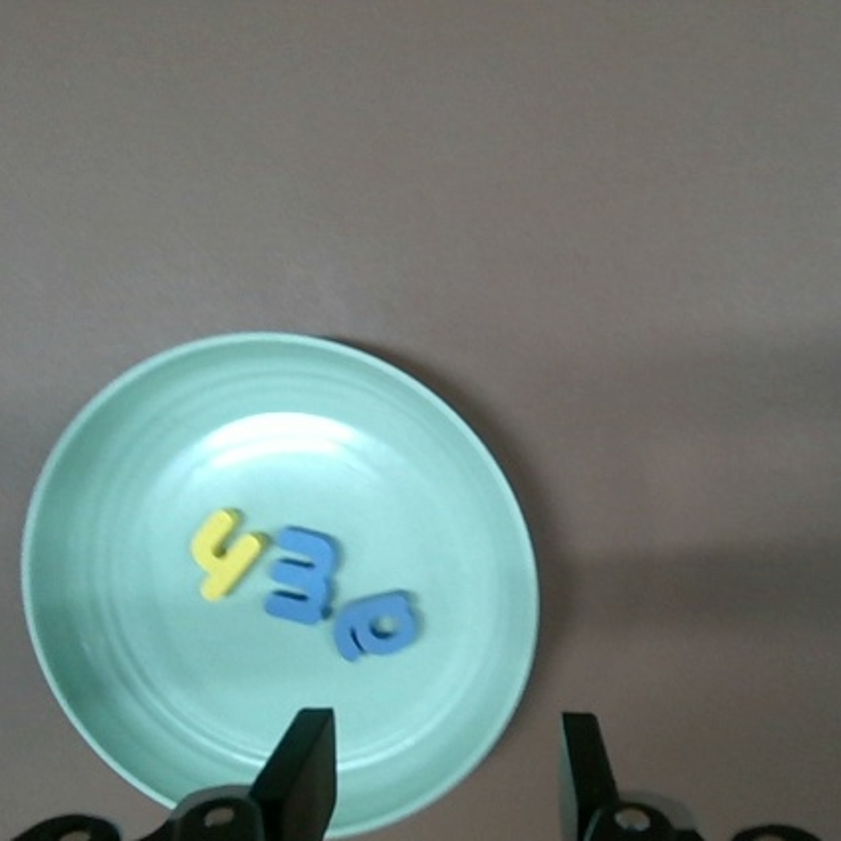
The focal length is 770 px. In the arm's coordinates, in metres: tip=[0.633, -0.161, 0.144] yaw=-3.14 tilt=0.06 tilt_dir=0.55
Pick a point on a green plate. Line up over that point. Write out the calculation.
Green plate: pixel (282, 431)
Spot straight below the gripper: (486, 601)
Gap right in the image ~ -0.080 m
Gap up in the image ~ 0.067 m
Image right, in the arm's axes = (cos(yaw), sin(yaw)) = (cos(-3.14), sin(-3.14)) = (-1.000, -0.002)
Image up, in the arm's axes = (-sin(yaw), cos(yaw)) = (0.002, -1.000)
Move = gap right * image right + gap up * image up = -0.080 * (-1.000, -0.002) + 0.067 * (0.002, -1.000) = (0.080, -0.067) m
Goal = tip + move = (0.633, -0.161) + (0.080, -0.067) = (0.713, -0.228) m
Distance to move = sqrt(0.080**2 + (-0.067)**2) = 0.104 m
Lined up already (within 0.02 m)? 0.104 >= 0.02, so no
